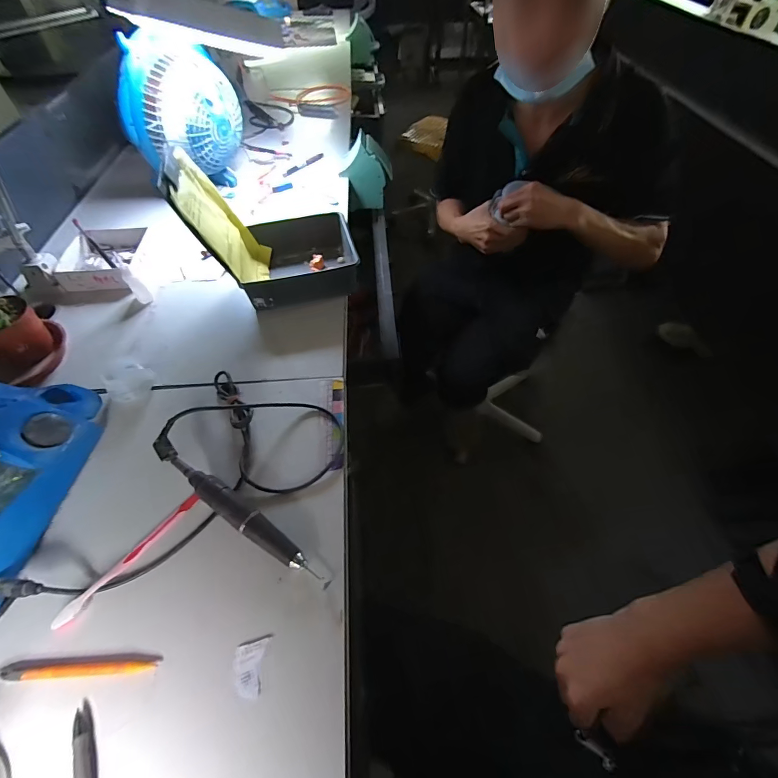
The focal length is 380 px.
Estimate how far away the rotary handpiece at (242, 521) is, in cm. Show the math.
Edge pixels: (155, 445), (326, 584)
Physical size ~ 22.6 cm
Size in the image = sqrt((326 - 155)**2 + (584 - 445)**2) = 220 px
Depth = focal length * physical size / size in the image = 380 * 22.6 / 220 = 39.0 cm
